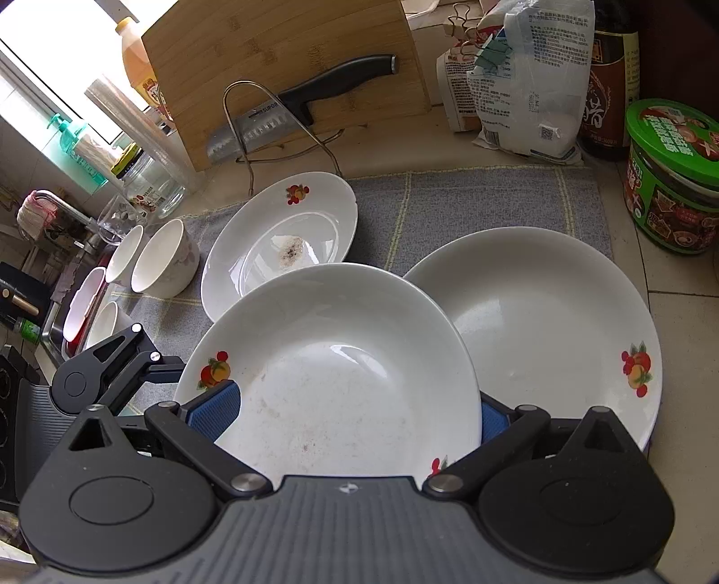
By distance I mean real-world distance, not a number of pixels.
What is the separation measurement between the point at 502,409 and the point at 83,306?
3.044 feet

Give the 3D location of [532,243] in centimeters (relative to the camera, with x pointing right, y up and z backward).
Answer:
(11.5, 4.1, -18.4)

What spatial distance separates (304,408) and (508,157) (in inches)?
10.75

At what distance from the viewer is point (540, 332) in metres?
0.19

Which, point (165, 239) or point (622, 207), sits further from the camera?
point (165, 239)

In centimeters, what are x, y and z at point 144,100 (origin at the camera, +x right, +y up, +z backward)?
(-36.7, 37.7, -43.4)

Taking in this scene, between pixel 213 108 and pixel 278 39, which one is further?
pixel 213 108

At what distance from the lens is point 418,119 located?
34.4cm

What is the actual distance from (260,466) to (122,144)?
914mm

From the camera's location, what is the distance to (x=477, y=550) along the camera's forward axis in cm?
3.8

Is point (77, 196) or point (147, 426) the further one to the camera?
point (77, 196)

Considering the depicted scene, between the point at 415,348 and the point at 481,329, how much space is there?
86mm

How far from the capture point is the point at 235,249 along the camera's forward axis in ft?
1.15

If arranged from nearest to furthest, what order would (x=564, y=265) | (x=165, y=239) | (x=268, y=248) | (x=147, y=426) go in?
(x=147, y=426)
(x=564, y=265)
(x=268, y=248)
(x=165, y=239)

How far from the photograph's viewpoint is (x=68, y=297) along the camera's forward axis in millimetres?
895

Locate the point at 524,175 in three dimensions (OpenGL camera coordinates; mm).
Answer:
(152, 115, -242)

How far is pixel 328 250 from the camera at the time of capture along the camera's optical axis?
0.960 feet

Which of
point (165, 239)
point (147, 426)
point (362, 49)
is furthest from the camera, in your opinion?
point (165, 239)

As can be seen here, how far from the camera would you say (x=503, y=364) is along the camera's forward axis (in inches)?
7.52

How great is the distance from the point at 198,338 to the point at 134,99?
0.44 meters

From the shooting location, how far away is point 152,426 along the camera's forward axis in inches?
3.07

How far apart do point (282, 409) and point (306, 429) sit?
0.02 m

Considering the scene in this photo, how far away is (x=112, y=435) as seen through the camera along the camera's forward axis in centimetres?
6.7
